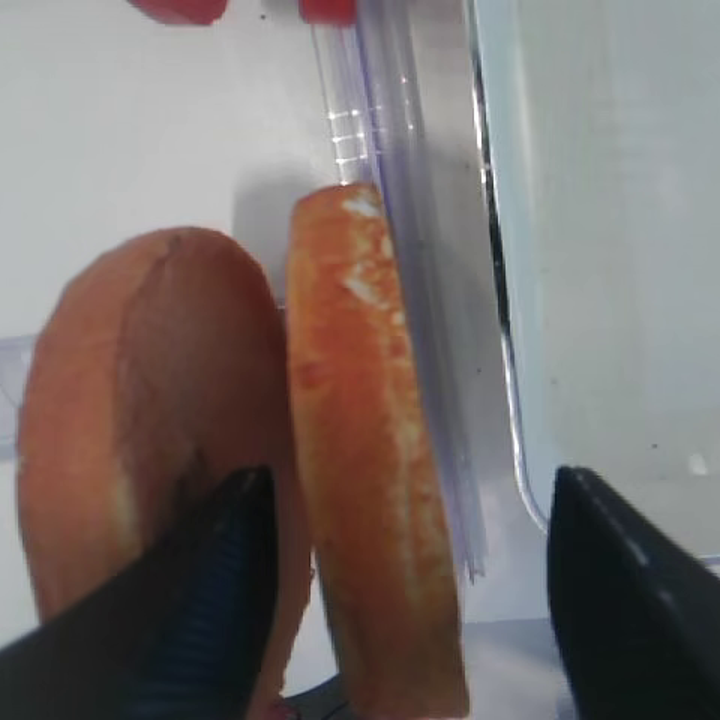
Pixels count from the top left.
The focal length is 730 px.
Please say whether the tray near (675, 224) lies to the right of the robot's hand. Yes
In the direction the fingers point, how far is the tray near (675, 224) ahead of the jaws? 0.07 m
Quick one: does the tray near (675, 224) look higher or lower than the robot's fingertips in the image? Higher
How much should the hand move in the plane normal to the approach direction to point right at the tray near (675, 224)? 0.06 m right and 0.03 m up
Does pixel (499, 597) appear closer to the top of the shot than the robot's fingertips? No
